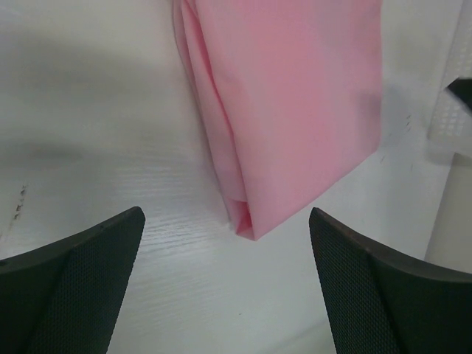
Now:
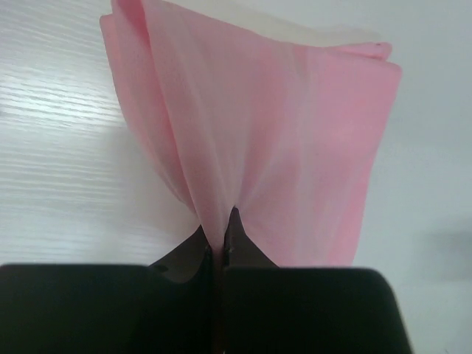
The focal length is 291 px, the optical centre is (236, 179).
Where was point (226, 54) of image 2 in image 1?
out of view
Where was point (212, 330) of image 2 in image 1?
on the gripper
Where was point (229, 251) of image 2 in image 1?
on the gripper
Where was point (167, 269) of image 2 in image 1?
on the gripper
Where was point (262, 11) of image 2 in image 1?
out of view
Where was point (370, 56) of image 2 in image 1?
out of view
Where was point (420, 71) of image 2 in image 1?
out of view
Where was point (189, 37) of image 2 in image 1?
out of view
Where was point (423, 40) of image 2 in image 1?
out of view
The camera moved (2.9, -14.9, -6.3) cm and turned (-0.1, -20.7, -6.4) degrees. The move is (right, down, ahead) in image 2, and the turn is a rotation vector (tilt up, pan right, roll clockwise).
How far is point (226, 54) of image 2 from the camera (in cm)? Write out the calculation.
In image 1: out of view, so can't triangulate
Depth by eye ≈ 19.7 cm
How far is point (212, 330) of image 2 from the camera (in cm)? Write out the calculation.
In image 1: it moves with the camera, so can't triangulate
Depth by eye ≈ 6.8 cm
